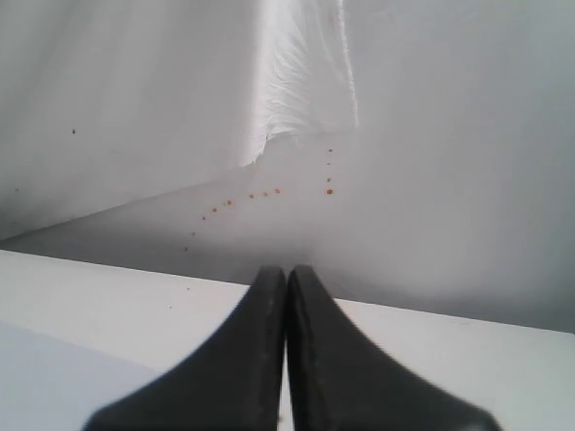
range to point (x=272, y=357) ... 7.6 cm
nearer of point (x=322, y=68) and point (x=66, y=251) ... point (x=322, y=68)
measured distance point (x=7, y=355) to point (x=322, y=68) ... 52.0 cm
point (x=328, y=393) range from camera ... 6.3 cm
